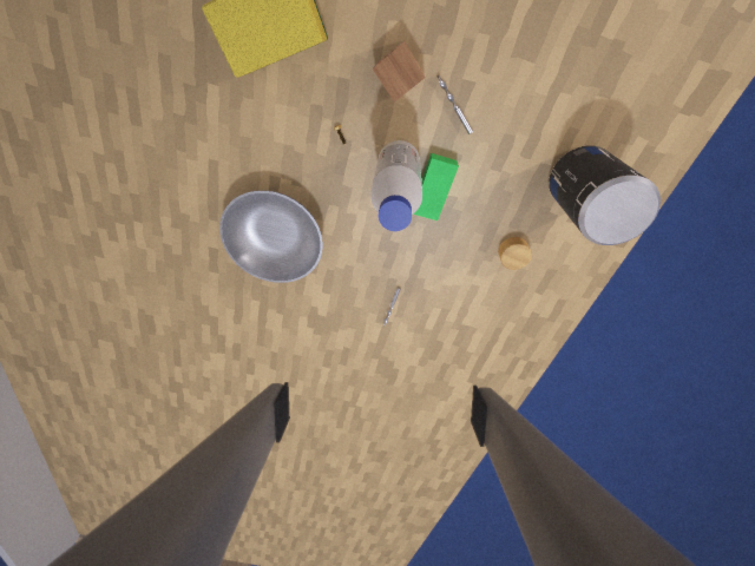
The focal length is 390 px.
lateral correction for the bottle - right
the can located at (x=603, y=195) offset from gripper (L/R) - right by 8 inches
jaw alignment to the sponge located at (x=263, y=30) - left by 5 inches / up by 9 inches
pre-approach gripper alignment for pixel (x=328, y=17) - left by 2 inches / up by 10 inches
wrist image vertical delta from the tool axis to the bolt - up by 6 inches
fingertip aim correction toward the cube located at (x=399, y=71) - right by 1 inch / up by 8 inches
depth at the block located at (x=437, y=185) - 18 inches
L/R of pixel (x=244, y=85) w.r.t. gripper - left
